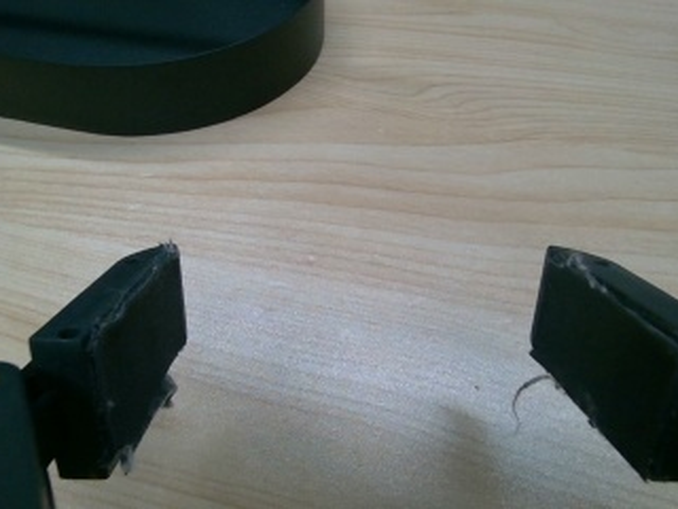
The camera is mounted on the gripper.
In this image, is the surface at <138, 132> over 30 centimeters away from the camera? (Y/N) N.
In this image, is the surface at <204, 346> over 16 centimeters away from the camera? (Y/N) N.
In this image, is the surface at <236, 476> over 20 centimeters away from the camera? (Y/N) N.
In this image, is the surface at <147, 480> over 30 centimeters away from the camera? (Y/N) N.
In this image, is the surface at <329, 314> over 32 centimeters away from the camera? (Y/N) N.
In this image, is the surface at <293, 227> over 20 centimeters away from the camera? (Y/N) N.
